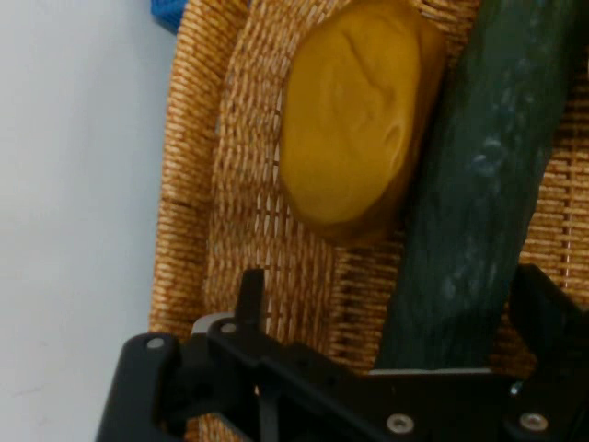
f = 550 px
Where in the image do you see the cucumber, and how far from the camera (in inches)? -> column 483, row 183, 6.9in
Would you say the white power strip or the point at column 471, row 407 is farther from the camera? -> Not in this picture
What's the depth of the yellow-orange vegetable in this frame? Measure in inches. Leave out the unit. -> 7.3
